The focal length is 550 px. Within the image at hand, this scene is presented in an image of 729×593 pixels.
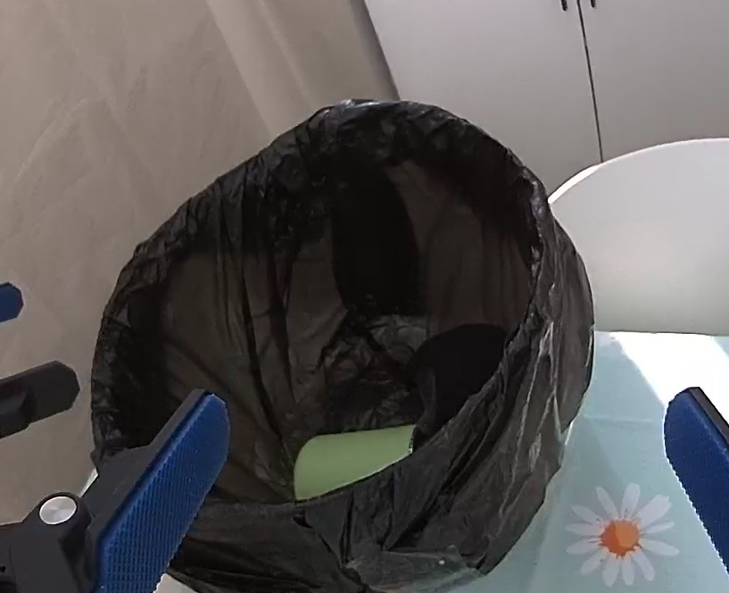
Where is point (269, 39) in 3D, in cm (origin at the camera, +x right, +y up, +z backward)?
(-18.7, 46.6, -92.9)

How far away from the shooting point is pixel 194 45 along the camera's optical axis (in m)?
0.78

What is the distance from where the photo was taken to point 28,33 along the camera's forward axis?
54.2cm

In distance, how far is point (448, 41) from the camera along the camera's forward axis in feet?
3.85

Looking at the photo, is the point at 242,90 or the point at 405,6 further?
the point at 405,6

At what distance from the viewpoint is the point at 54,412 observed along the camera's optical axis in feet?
0.56

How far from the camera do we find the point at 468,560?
19.2cm

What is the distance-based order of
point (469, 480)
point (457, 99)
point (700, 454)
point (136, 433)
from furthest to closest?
point (457, 99)
point (136, 433)
point (469, 480)
point (700, 454)

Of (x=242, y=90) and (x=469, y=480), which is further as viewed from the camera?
(x=242, y=90)

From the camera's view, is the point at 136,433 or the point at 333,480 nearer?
the point at 136,433

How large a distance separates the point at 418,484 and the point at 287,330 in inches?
9.17

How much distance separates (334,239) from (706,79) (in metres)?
1.06

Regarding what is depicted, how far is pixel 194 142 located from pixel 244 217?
55.0 centimetres

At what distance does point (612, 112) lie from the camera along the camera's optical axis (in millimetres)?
1137

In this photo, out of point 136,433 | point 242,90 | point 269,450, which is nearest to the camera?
point 136,433

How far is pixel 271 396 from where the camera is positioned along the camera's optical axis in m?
0.38

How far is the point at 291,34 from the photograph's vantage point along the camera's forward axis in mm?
979

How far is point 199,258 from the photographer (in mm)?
334

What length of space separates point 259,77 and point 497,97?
0.62 meters

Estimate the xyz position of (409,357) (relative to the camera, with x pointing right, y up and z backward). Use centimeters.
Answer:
(3.3, -4.5, -40.7)

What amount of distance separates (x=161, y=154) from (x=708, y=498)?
32.07 inches

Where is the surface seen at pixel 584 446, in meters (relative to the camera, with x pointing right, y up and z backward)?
(0.136, -0.099, -0.322)

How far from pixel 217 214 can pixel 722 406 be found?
0.34m
